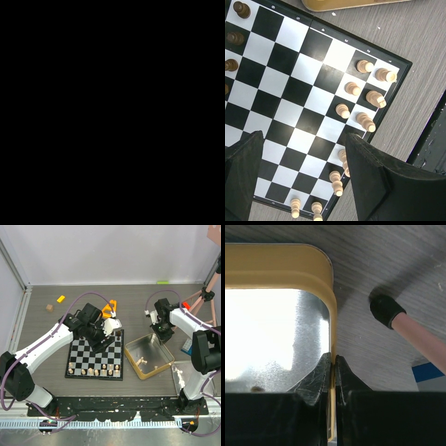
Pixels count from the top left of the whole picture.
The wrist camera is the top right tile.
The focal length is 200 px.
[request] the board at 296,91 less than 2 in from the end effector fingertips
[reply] no
